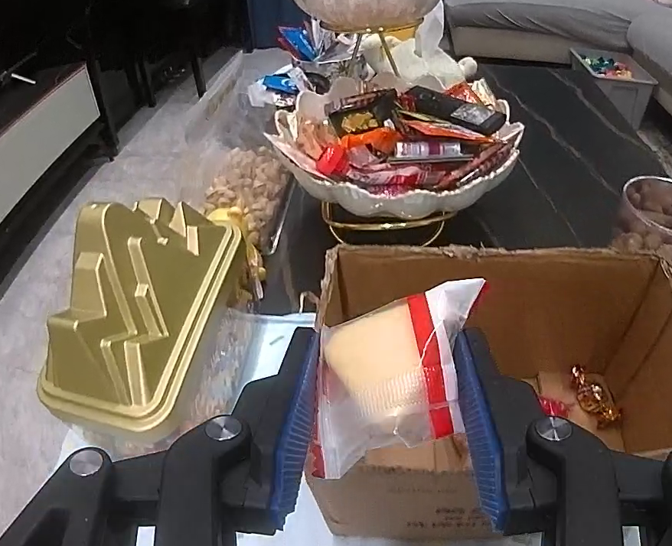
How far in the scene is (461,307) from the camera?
0.384 ft

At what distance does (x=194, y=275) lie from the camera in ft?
1.144

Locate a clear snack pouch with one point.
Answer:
(393, 360)

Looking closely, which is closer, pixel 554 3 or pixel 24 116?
pixel 24 116

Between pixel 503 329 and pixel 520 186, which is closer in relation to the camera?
pixel 503 329

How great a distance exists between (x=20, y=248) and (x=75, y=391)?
1.231 m

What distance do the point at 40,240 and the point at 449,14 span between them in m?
1.673

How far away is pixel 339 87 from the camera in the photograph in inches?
23.20

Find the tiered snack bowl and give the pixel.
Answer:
(401, 184)

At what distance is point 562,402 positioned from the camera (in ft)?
1.122

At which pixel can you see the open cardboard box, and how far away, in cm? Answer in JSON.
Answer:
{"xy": [661, 314], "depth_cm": 26.9}

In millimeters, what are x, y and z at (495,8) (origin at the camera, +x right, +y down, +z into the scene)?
(588, -992, 1498)

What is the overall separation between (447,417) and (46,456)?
98.8 centimetres

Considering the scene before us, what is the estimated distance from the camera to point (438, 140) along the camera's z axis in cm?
45.2

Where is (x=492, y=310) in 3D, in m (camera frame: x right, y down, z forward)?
(0.109, 0.028, 0.319)

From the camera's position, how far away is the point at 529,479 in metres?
0.069

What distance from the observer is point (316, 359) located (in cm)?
11.3

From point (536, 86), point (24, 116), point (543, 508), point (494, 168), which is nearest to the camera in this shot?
point (543, 508)

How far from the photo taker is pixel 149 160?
1.586 meters

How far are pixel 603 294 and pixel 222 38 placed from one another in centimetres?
224.9
